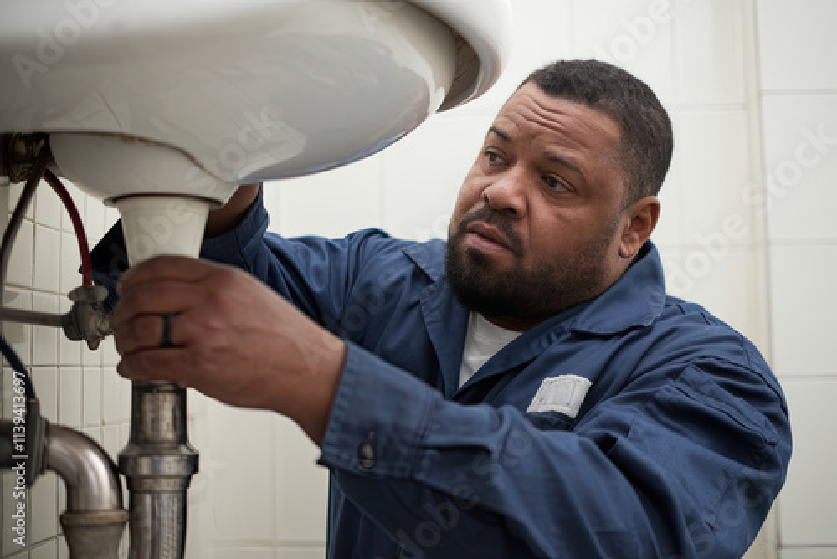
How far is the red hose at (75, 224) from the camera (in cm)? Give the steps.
Opposite edges: (47, 168), (90, 286)
Real size: about 10.3 cm
Size in the image = sqrt((90 - 47)^2 + (286 - 168)^2) = 126 px
Focal length: about 840 px
Distance = focal length * real size / size in the image = 840 * 10.3 / 126 = 68.7 cm
